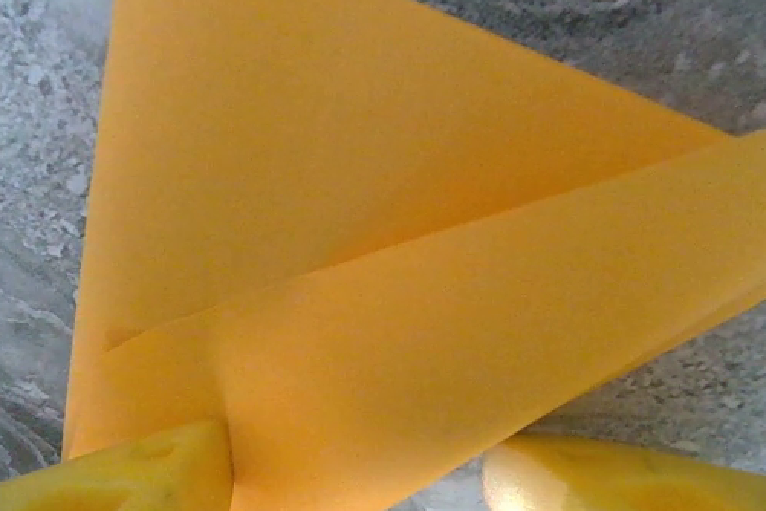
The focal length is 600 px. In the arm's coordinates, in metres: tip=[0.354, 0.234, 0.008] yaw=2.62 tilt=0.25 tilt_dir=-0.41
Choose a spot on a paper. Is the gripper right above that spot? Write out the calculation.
Paper: at (308, 204)
Spot straight below the gripper: (377, 445)
Gap right in the image: about -0.008 m
Gap up in the image: about 0.043 m
Image right, in the arm's axes = (cos(yaw), sin(yaw)) = (cos(2.62), sin(2.62)) = (-0.867, 0.498)
Image up, in the arm's axes = (-sin(yaw), cos(yaw)) = (-0.498, -0.867)
Move = gap right * image right + gap up * image up = -0.008 * (-0.867, 0.498) + 0.043 * (-0.498, -0.867) = (-0.014, -0.041) m
Target = tip + move = (0.354, 0.234) + (-0.014, -0.041) = (0.340, 0.193) m
Length of the move = sqrt((-0.014)^2 + (-0.041)^2) = 0.043 m
Lined up (within 0.02 m)? 0.043 >= 0.02, so no
